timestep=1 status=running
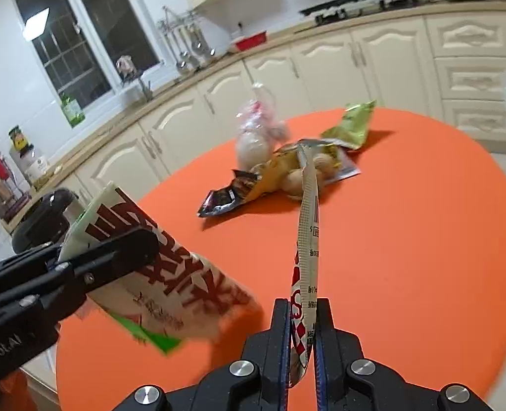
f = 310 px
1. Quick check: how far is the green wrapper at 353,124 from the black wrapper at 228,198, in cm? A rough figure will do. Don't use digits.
seventeen centimetres
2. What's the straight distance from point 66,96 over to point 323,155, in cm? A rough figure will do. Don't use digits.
one hundred ninety-six centimetres
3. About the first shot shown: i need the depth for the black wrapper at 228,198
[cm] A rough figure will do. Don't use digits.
thirty-five centimetres
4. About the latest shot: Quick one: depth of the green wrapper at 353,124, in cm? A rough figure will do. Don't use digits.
thirty-five centimetres
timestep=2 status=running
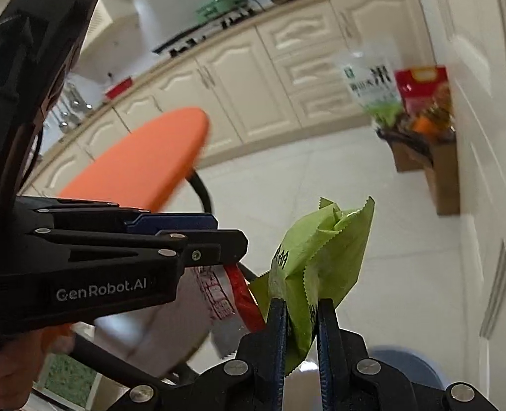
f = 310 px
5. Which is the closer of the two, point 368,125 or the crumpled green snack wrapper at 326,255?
the crumpled green snack wrapper at 326,255
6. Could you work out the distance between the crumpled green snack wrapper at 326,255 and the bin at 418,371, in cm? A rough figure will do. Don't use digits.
forty-nine centimetres
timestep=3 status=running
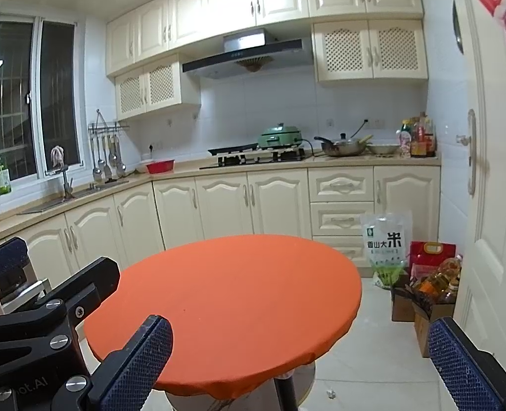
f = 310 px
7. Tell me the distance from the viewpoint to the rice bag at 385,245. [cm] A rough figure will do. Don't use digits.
one hundred sixty-six centimetres
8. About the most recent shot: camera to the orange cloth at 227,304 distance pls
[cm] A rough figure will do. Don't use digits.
fifty-one centimetres
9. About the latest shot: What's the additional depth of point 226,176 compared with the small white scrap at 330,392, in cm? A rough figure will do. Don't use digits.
one hundred two centimetres
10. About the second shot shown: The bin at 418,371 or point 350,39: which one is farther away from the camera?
point 350,39
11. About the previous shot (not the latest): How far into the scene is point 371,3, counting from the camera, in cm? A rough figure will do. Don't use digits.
one hundred twelve centimetres
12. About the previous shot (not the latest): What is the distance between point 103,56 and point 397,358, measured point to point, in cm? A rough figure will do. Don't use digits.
two hundred eighty-five centimetres
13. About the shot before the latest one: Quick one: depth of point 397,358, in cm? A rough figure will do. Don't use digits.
forty-six centimetres
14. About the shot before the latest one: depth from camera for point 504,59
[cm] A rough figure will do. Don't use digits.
sixteen centimetres
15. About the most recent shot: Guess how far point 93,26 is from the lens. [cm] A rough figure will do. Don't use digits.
two hundred seventeen centimetres
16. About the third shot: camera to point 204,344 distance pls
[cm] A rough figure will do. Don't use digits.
forty centimetres
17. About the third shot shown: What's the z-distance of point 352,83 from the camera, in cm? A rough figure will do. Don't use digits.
one hundred ninety-eight centimetres
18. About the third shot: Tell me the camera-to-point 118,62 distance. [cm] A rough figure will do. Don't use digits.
two hundred thirty-two centimetres
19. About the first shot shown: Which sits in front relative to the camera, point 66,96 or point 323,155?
point 323,155
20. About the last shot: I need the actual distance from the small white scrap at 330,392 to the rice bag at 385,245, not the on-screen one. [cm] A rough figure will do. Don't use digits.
ninety-six centimetres
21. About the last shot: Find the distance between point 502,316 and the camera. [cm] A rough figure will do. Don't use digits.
forty-five centimetres
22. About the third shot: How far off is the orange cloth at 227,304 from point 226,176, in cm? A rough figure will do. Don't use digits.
one hundred fifty-seven centimetres
